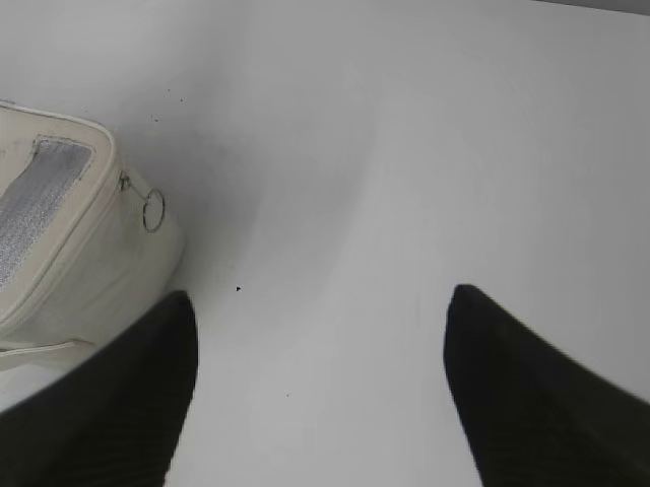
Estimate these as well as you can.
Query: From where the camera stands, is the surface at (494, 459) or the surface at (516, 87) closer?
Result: The surface at (494, 459)
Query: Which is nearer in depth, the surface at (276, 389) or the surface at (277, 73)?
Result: The surface at (276, 389)
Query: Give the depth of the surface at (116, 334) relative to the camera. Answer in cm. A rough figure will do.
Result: 34 centimeters
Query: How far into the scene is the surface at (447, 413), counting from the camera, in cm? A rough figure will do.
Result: 34 centimeters
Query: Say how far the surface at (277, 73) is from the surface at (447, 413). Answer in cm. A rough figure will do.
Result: 32 centimeters
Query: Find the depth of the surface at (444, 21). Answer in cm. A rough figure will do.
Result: 48 centimeters
